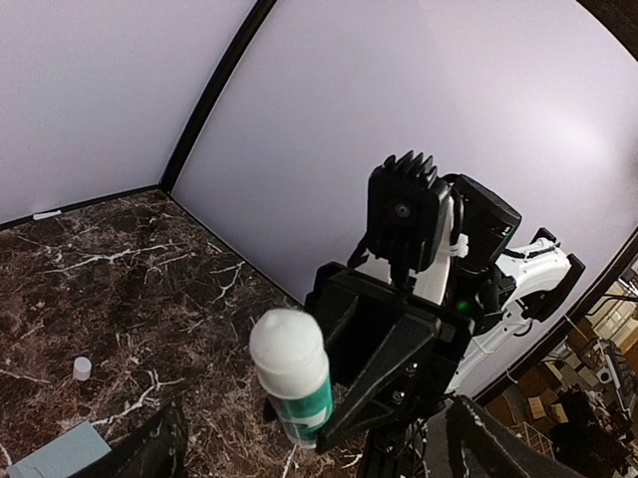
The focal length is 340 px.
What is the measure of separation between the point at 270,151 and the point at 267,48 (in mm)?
252

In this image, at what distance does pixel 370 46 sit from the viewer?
63.9 centimetres

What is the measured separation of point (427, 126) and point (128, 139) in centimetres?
63.0

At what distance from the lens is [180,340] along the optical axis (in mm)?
499

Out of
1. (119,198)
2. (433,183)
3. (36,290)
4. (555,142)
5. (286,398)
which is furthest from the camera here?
(119,198)

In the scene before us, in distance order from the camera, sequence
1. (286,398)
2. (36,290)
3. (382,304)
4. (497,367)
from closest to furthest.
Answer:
(286,398) → (382,304) → (36,290) → (497,367)

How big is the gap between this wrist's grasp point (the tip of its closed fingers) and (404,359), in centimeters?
7.1

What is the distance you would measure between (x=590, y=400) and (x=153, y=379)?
3840mm

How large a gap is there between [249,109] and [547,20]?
714 millimetres

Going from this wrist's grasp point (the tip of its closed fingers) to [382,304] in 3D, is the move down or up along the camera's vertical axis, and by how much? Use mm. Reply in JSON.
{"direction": "up", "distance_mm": 20}

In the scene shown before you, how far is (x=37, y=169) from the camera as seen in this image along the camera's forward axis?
459 millimetres

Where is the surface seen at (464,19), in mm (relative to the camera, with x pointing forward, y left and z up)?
(559, -319, 460)

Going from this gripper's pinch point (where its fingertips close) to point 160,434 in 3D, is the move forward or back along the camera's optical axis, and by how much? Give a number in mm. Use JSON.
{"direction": "back", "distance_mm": 18}

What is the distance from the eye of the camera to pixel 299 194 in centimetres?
77.5

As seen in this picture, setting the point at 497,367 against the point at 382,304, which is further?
the point at 497,367

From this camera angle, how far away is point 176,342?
49.3cm

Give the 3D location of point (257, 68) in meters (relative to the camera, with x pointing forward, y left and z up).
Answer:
(0.730, 0.125, 0.405)

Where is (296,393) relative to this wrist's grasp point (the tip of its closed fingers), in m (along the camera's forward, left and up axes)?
(0.003, 0.007, 0.008)

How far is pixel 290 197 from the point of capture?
0.783m

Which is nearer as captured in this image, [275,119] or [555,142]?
[555,142]

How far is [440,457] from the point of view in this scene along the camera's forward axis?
0.575m

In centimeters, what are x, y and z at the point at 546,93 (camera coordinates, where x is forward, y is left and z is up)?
(54.3, -48.6, 30.4)

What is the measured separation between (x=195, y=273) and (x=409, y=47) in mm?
636

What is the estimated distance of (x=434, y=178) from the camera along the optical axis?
0.139 m

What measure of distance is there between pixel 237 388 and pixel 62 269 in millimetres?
341

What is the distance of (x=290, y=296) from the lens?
0.850m

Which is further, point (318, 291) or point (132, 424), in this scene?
point (132, 424)
